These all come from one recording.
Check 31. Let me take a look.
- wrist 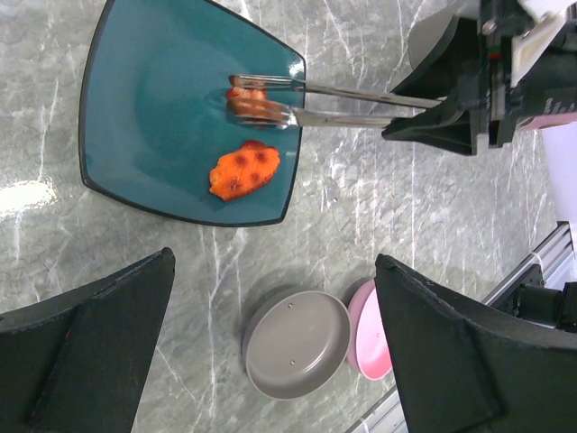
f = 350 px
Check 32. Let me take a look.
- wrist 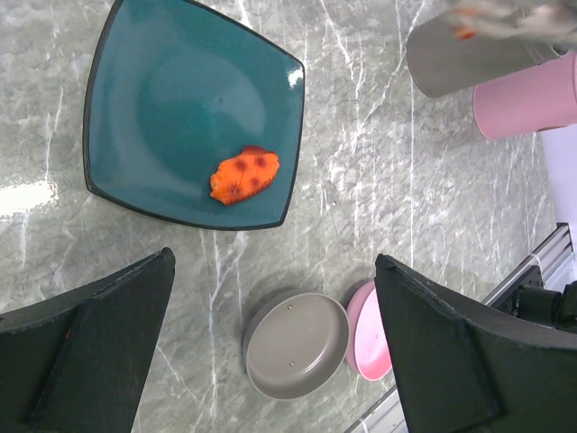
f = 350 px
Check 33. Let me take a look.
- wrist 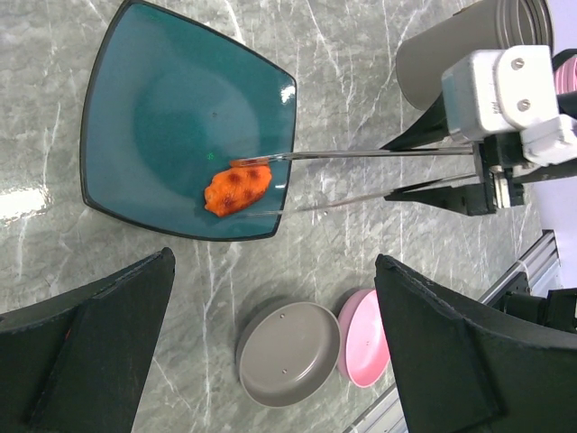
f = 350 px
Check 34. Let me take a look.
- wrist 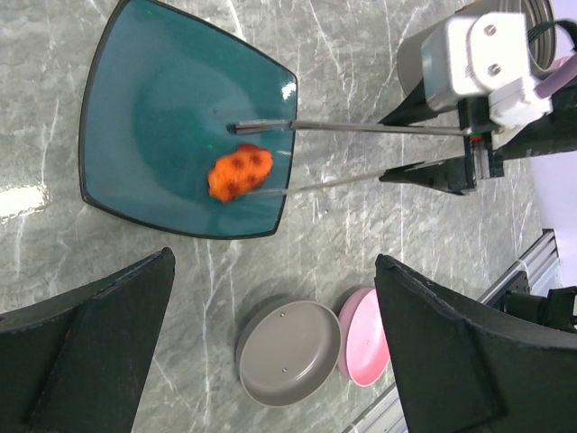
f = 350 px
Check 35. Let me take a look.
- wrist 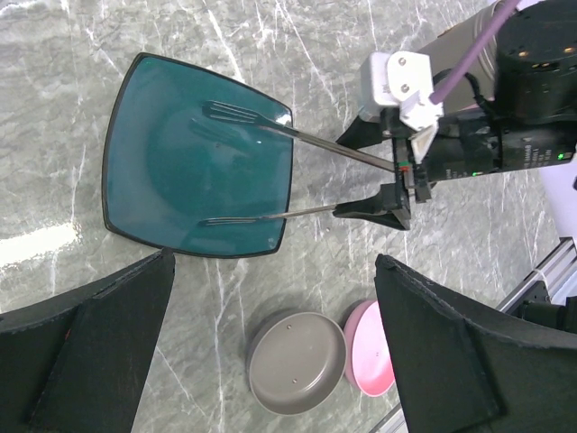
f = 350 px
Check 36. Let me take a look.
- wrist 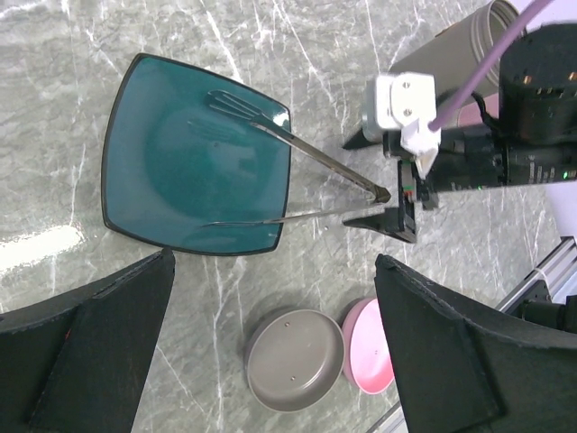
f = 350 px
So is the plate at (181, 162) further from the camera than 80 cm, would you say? nope
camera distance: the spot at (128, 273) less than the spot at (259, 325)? yep
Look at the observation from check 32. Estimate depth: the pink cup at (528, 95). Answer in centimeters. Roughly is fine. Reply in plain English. Close to 51 cm.
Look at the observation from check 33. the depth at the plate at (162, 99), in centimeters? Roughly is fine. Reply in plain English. About 29 cm.
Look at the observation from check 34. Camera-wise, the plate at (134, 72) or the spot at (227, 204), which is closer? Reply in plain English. The plate at (134, 72) is in front.
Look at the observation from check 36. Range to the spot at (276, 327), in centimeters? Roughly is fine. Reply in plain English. Its depth is about 37 cm.
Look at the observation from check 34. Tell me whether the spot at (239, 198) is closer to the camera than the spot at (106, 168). nope
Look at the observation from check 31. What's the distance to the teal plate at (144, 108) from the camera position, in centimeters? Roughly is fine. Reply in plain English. Approximately 27 cm.
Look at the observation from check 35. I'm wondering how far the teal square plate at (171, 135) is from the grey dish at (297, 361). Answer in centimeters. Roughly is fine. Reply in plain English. That's roughly 27 cm.
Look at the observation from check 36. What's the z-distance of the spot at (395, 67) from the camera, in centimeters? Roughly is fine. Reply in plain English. Roughly 53 cm.
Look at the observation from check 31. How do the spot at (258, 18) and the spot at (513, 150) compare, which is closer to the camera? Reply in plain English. The spot at (258, 18).
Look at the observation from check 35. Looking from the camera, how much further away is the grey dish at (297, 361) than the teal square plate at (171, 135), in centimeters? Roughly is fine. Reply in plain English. Something like 5 cm.
